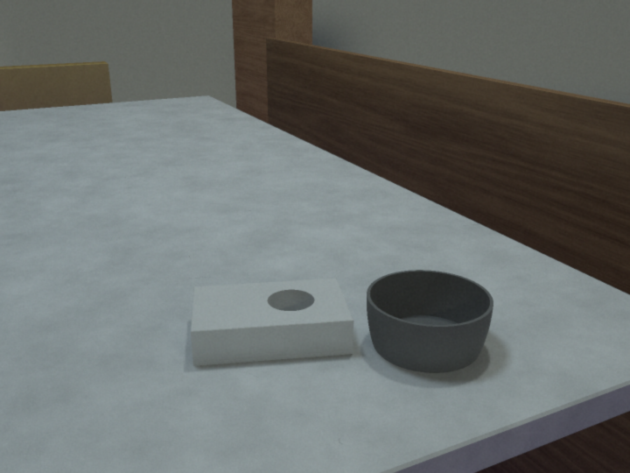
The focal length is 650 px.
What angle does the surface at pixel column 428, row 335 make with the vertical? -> 2°
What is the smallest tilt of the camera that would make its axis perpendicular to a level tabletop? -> 69°
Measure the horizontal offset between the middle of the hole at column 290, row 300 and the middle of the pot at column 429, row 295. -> 11.4 cm
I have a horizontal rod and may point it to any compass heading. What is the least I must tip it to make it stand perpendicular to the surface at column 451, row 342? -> 5°
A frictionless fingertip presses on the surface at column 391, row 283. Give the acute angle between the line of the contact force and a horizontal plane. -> 2°
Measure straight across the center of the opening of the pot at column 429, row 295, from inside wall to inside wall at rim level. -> 9.6 cm
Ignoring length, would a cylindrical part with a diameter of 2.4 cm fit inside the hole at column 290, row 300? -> Yes
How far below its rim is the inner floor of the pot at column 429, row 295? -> 4.1 cm
